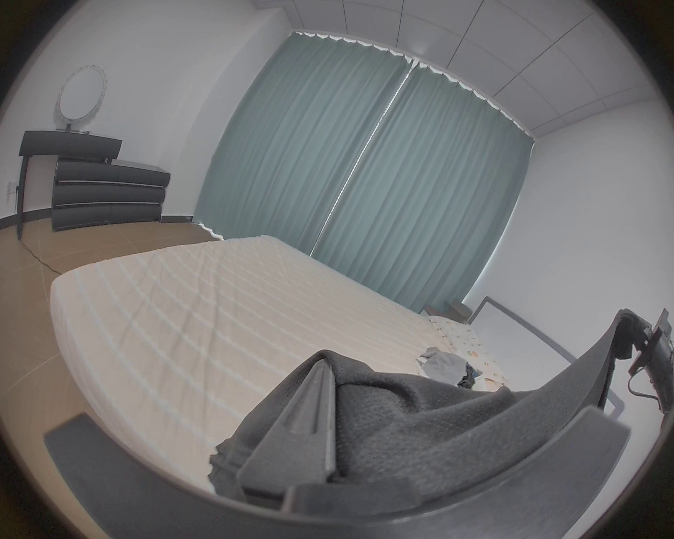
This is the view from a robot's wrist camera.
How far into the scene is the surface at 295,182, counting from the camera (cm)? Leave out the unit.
171.6
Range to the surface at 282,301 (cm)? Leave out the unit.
71.9
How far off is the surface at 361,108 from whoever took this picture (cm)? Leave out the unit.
144.7
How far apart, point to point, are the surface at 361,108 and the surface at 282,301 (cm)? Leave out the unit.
193.9
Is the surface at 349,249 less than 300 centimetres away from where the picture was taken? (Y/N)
Y
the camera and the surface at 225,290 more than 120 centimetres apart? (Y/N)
N
